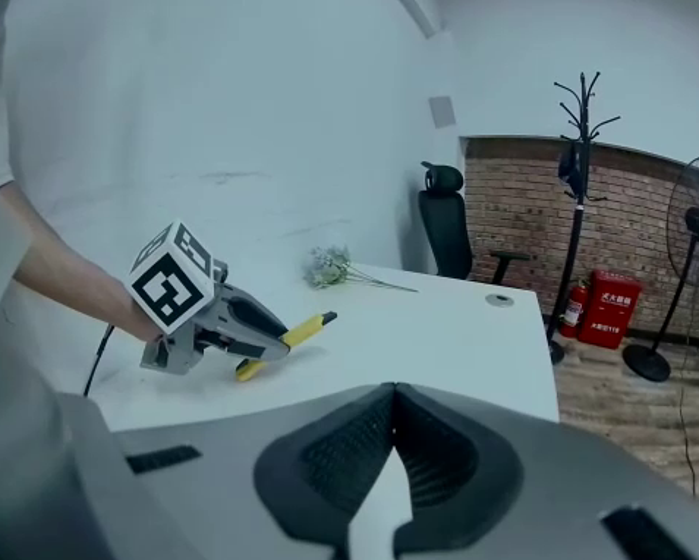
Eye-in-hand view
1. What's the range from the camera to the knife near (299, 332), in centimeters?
30.1 cm
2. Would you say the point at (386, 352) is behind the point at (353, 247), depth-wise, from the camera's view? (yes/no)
No
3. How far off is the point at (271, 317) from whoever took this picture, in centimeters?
31.8 cm
